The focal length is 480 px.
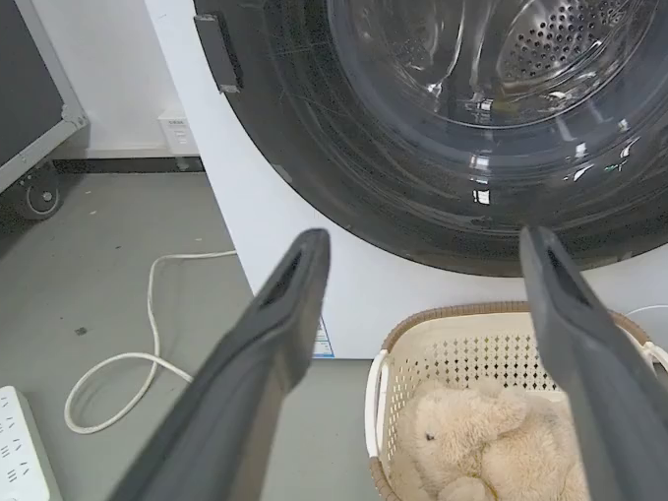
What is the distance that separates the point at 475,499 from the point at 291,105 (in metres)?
0.401

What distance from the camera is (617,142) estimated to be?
1.253 feet

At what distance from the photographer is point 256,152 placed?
0.488 meters

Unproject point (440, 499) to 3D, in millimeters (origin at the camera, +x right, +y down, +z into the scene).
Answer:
(101, 241, 469)

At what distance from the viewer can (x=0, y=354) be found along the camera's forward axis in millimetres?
911

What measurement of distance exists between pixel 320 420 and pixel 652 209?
0.484 m

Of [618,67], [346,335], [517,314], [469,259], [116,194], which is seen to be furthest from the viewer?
[116,194]

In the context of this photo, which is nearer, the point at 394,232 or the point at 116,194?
the point at 394,232

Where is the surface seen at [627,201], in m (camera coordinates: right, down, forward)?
(0.255, -0.042, 0.382)

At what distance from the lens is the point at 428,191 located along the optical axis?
1.475 feet

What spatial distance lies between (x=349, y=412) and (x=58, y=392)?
45.1 centimetres

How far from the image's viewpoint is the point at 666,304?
1.644 ft

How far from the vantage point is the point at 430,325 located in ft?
1.846

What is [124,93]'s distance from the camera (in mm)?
1169

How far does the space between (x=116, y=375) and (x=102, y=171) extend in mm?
722

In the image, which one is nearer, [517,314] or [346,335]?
[517,314]

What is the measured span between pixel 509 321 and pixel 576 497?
19.3cm

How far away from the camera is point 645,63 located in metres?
0.363

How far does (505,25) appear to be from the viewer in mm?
388

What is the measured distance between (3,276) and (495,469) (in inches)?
40.34

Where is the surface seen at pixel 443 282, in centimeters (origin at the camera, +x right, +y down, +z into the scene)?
(12.5, 3.9, 55.2)

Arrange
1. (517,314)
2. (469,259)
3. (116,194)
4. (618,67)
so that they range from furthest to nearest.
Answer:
1. (116,194)
2. (517,314)
3. (469,259)
4. (618,67)

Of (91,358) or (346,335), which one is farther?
(91,358)
